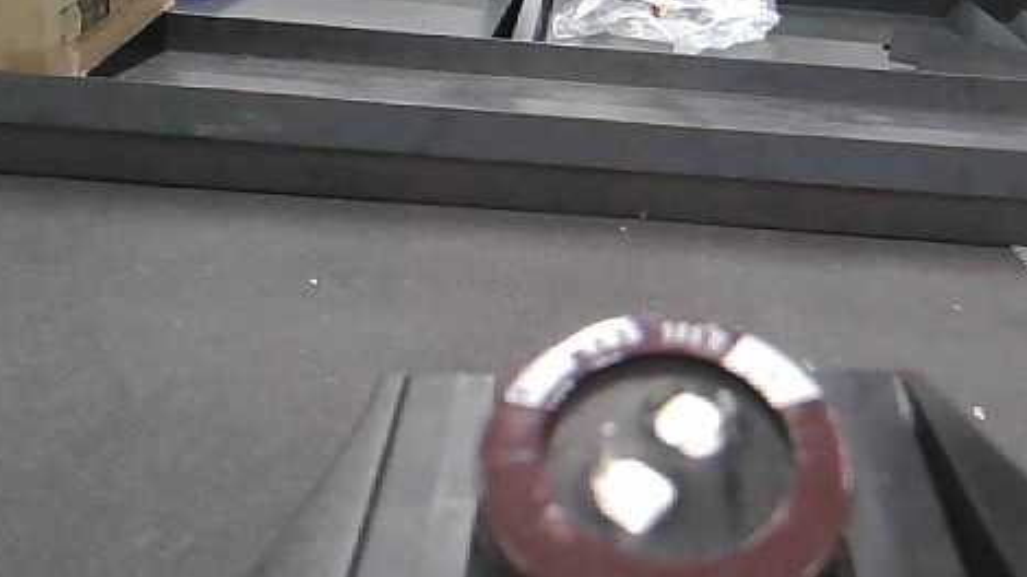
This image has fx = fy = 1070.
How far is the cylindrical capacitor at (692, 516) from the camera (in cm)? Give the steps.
Physical size ≈ 2.8 cm
Endpoints: (481, 516), (846, 516)
Size in pixels = 846 − 481 = 365 px
Depth = focal length × physical size ÷ size in pixels = 1070 × 2.8 ÷ 365 = 8.2 cm
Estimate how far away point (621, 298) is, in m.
0.68
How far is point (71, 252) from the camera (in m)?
0.67
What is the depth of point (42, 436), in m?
0.52
